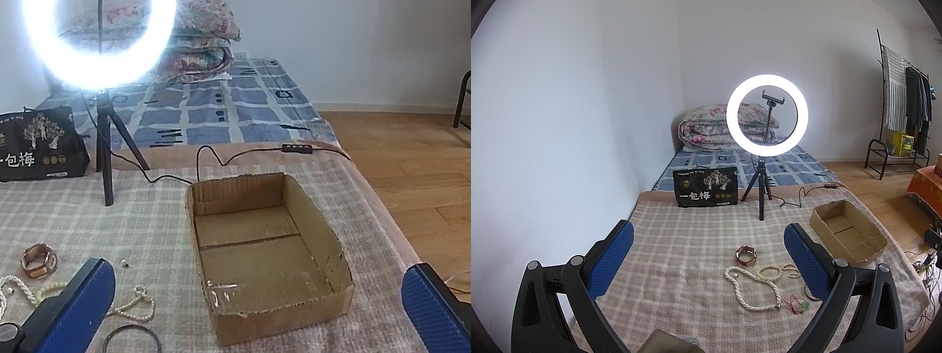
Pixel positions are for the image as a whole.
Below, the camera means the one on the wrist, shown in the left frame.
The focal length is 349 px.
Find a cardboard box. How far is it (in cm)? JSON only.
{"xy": [332, 247], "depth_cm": 43.0}
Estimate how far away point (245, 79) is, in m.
1.39
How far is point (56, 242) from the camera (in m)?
0.48
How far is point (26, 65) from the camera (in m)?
1.02
